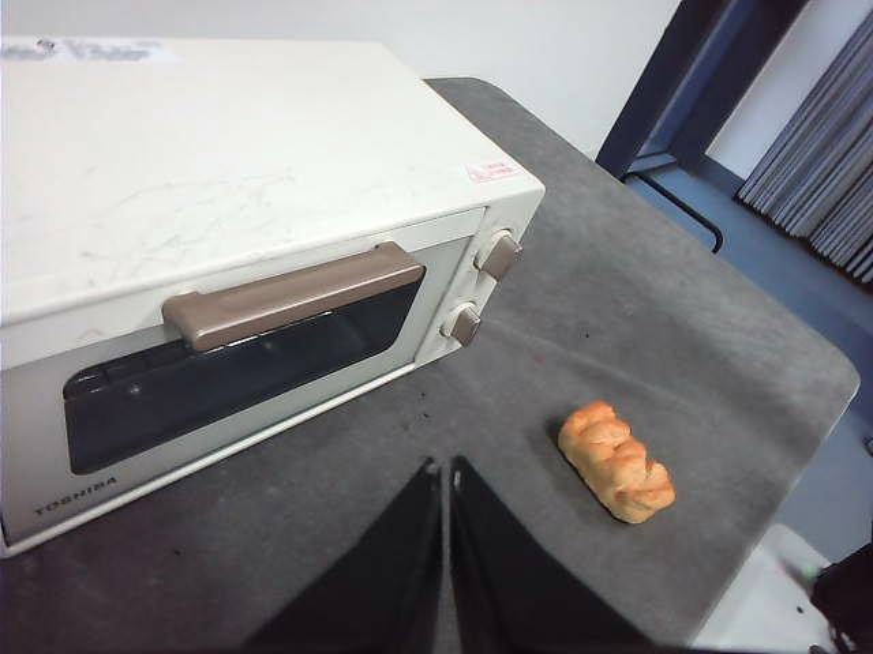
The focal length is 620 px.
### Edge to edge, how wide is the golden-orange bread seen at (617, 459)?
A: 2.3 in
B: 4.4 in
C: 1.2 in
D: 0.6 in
A

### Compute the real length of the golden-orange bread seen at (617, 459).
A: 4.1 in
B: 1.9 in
A

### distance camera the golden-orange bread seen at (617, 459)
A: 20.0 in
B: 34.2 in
A

